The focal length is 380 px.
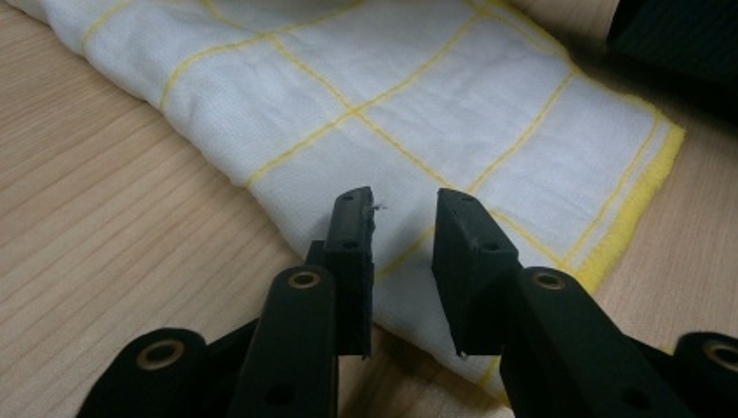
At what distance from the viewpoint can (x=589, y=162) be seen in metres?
0.137

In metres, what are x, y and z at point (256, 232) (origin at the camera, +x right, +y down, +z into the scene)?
(-0.034, 0.007, 0.115)

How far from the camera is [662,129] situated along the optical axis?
14.6cm

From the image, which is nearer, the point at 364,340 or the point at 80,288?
the point at 364,340

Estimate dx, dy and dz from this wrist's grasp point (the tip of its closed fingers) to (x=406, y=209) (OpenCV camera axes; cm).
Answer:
(0.2, -0.7, 0.9)

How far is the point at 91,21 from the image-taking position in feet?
0.449

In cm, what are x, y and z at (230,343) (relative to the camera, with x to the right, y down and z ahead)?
(-2.3, 2.2, 6.2)

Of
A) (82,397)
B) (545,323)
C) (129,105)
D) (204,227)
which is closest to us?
(545,323)

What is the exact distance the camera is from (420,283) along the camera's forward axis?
9.5cm

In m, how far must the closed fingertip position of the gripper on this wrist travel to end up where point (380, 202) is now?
0.015

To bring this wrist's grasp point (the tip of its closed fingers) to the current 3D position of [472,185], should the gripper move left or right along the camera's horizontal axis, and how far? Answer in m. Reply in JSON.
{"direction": "right", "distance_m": 0.026}

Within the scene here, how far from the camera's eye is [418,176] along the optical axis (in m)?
0.130

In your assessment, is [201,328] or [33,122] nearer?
[201,328]

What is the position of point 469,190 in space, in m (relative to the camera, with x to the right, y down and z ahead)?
(0.034, -0.006, 0.129)

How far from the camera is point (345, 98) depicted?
14.4 centimetres

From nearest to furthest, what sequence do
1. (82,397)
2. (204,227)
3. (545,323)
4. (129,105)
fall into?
(545,323) → (82,397) → (204,227) → (129,105)

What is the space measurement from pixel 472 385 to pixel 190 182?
103mm

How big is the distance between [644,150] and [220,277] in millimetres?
155

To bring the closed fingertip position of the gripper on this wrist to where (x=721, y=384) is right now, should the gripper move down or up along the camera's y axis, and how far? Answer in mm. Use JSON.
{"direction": "down", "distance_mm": 16}

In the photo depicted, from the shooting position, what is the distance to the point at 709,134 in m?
0.155

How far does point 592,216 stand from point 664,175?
38 mm

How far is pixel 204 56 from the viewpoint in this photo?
0.132m

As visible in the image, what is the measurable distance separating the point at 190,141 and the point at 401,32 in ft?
0.340

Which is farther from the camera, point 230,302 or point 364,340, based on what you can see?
point 230,302

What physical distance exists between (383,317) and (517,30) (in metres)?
0.147

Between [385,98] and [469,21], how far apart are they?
6.6 cm

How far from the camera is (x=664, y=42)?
0.151m
